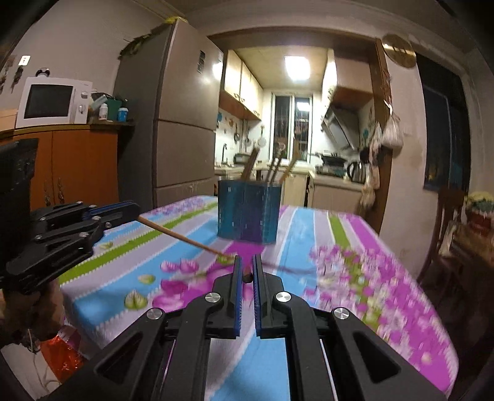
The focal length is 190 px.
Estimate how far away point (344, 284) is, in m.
0.27
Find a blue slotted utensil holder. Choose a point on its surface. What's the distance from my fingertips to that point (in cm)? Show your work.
Where the fingertips would meet: pixel (247, 262), depth ≈ 12.9 cm
Blue slotted utensil holder: pixel (247, 205), depth ≈ 41.2 cm
Ahead = object depth − fingertip depth = 41.2 − 12.9 = 28.3 cm
Right of the fingertips ≈ 0.3 cm
Down from the fingertips ≈ -4.7 cm
Total distance = √(ahead² + right² + down²) = √(28.3² + 0.3² + (-4.7)²) = 28.7 cm
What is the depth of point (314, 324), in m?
0.06
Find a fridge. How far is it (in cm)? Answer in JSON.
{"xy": [169, 82], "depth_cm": 76.6}
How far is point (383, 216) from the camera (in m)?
1.15
